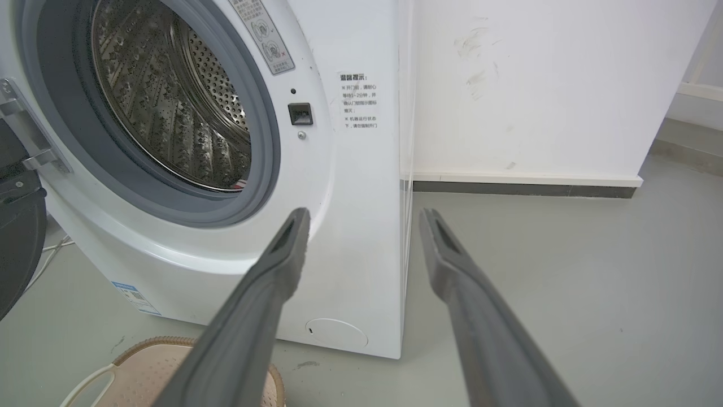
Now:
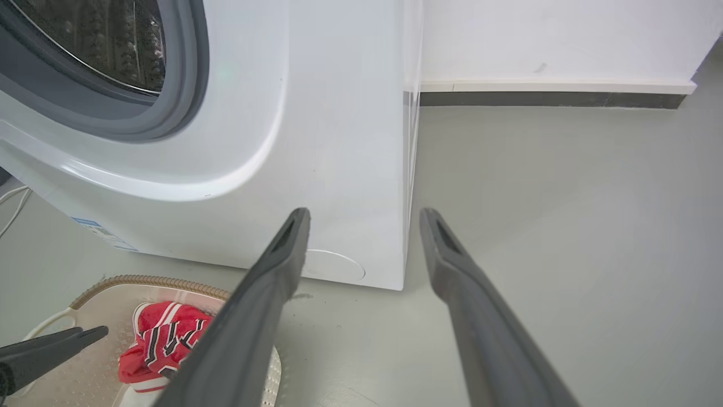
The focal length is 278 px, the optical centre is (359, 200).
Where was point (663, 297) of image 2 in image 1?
[628, 365]
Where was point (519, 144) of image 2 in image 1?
[498, 228]
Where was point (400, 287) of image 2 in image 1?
[397, 356]
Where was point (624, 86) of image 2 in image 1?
[582, 180]
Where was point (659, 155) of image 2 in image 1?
[618, 238]
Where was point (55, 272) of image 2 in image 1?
[77, 332]
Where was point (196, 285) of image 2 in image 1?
hidden
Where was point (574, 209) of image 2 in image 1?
[547, 286]
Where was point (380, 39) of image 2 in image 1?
[385, 187]
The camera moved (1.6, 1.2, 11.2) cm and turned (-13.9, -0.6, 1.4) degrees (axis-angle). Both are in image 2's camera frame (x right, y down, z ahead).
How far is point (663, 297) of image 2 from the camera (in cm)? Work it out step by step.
Same point in image 1: (628, 365)
Lens distortion: too large to triangulate
Estimated depth ≈ 41.7 cm
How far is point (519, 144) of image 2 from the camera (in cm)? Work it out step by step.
Same point in image 1: (498, 228)
Lens distortion: small
With the camera's turn undone = (498, 228) rotated by (13.9, 0.6, -1.4) degrees = (502, 157)
Shift in x = 502 − 519 = -17 px
Pixels from centre = 502 − 359 = 143 px
Depth = (focal length × move right − pixels from centre × move ahead) / shift = (278 × 1.6 − 143 × 11.2) / (-17) = (444.8 − 1601.6) / (-17) = -1156.8 / (-17) = 68.0 cm
